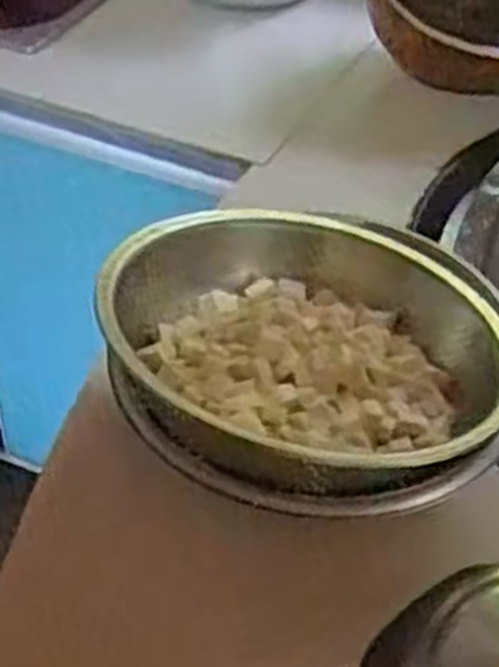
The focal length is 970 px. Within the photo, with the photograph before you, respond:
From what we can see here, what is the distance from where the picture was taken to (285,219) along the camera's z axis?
75.5cm

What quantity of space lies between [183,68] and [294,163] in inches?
10.43

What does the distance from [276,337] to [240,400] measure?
0.233 ft

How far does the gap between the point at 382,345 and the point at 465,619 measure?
224 millimetres

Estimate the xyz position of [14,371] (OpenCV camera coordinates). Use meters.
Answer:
(-0.359, 0.060, 1.520)

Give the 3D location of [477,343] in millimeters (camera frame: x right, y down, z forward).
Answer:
(168, 7, 701)

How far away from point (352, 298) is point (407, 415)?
0.12 meters

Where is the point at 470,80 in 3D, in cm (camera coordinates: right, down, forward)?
(23.2, -26.4, 100.8)

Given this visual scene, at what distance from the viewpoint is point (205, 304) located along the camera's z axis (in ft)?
2.39

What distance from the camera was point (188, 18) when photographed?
45.75 inches

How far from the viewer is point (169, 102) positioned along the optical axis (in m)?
1.12

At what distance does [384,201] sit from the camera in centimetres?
94.2

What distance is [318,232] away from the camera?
2.463 ft

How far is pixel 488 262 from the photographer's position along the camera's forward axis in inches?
31.94

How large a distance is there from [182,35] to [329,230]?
1.663 feet

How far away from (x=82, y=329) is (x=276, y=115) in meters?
0.49

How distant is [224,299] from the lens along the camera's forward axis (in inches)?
28.91

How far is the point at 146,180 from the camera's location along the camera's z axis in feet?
3.69
